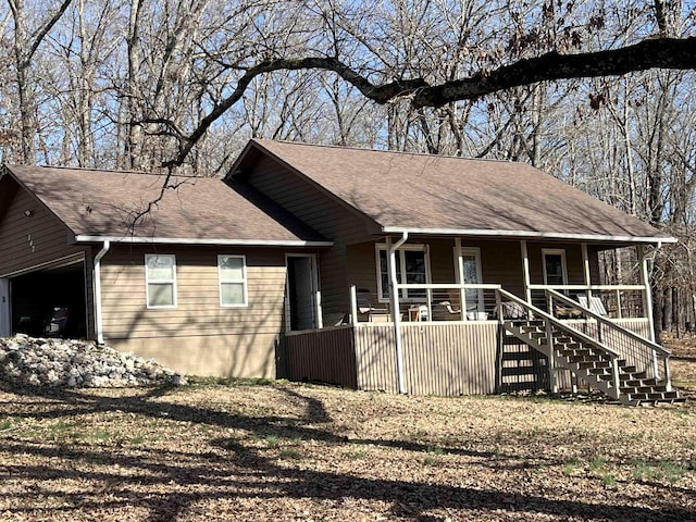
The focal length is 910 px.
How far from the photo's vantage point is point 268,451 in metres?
11.2

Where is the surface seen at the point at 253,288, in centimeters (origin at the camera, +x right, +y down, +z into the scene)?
(-203, 60, 1973)

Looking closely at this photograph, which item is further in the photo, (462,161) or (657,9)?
(462,161)

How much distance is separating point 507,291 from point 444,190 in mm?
2824

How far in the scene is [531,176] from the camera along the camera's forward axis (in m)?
25.5

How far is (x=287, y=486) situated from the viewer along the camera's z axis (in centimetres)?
962

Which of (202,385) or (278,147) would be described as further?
(278,147)

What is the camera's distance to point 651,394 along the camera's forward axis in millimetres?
17609

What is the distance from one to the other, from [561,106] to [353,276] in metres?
17.0

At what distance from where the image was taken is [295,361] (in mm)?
19750

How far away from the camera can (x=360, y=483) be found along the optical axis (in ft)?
32.1

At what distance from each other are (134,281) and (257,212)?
12.3 feet

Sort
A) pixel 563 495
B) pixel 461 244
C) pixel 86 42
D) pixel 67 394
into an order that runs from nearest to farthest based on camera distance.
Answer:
pixel 563 495 → pixel 67 394 → pixel 461 244 → pixel 86 42

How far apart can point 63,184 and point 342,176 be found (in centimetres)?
615

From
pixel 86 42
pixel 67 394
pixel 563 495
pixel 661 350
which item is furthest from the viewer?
pixel 86 42

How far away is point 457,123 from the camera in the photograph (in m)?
31.2

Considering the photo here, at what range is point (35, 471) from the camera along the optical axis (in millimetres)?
9875

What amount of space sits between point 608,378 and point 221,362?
309 inches

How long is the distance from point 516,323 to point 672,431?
6.09 metres

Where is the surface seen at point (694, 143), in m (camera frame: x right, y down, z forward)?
(13.01, -4.43, 34.28)

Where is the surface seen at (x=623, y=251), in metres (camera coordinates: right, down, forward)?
(14.13, -0.47, 46.78)

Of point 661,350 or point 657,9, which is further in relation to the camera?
point 661,350

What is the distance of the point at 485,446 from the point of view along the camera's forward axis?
1212 centimetres
